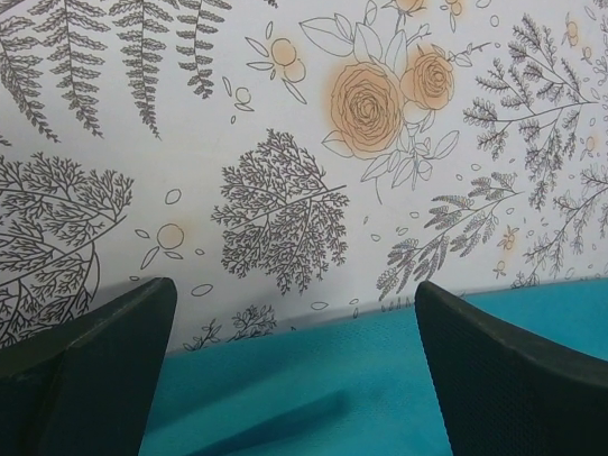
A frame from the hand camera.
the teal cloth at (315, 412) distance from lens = 174mm
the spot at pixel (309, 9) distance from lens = 172mm
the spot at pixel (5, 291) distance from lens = 128mm
